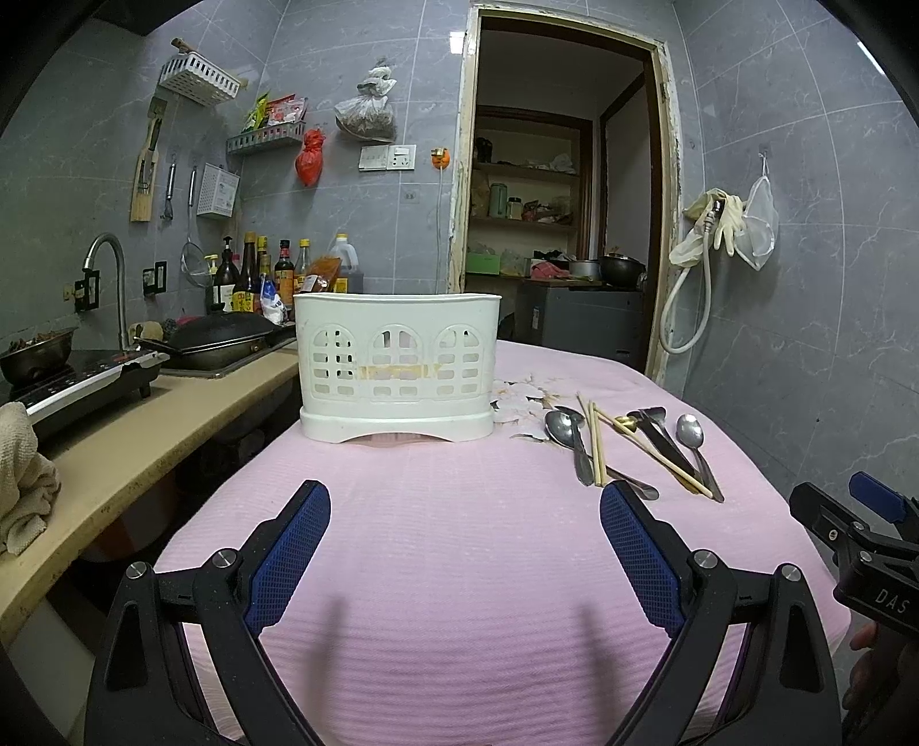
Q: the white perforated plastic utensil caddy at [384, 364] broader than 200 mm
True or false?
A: False.
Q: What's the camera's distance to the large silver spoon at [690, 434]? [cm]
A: The large silver spoon at [690, 434] sits about 30.8 cm away.
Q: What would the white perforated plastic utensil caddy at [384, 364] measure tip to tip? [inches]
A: Maybe 6.9 in.
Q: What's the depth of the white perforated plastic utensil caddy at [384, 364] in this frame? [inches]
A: It's 11.3 in away.
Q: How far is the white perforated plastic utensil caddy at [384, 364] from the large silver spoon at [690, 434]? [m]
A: Looks like 0.309 m.
